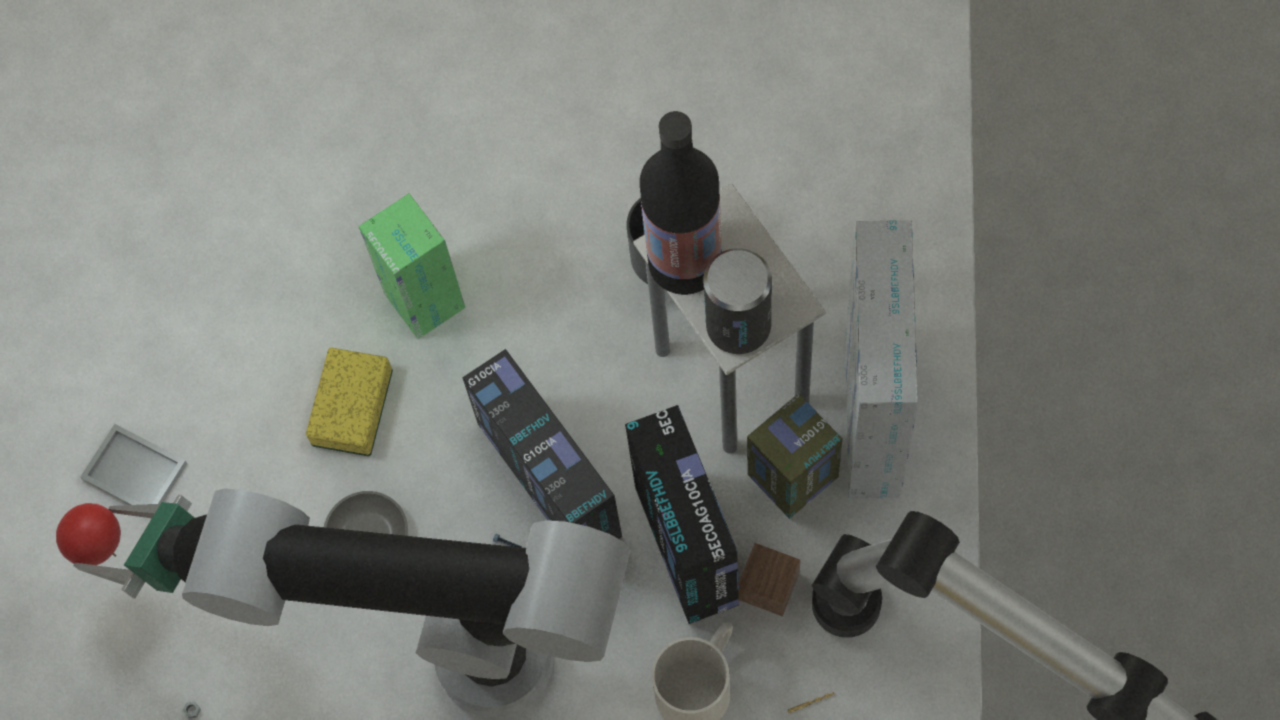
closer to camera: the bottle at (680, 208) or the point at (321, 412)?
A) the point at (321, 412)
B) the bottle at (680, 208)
B)
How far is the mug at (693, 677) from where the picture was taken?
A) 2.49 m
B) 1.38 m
A)
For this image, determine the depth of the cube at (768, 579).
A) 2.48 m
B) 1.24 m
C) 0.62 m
A)
